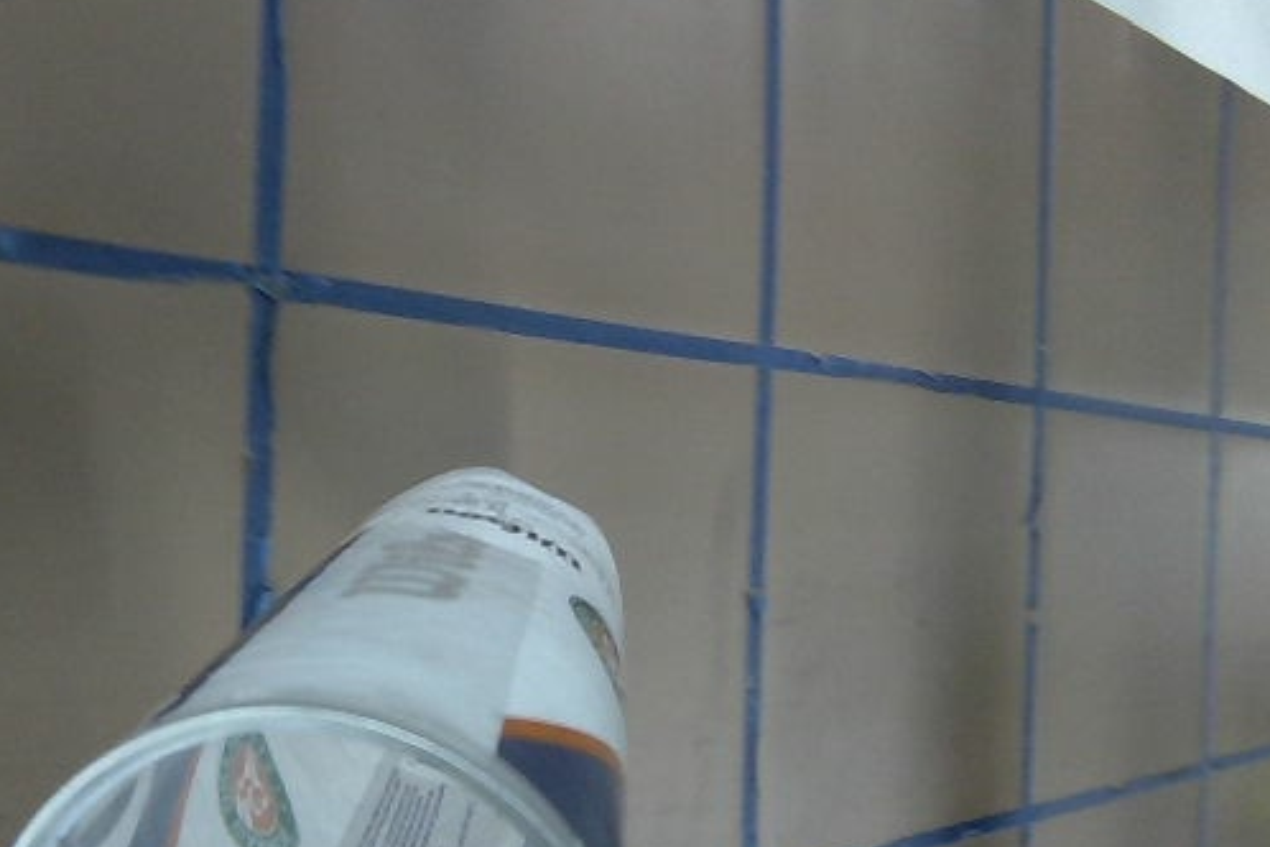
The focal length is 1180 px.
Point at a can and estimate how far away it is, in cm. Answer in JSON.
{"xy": [327, 845], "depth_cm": 19.9}
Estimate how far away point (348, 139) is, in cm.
39.6
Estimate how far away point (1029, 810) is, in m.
0.687
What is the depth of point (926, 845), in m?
0.624
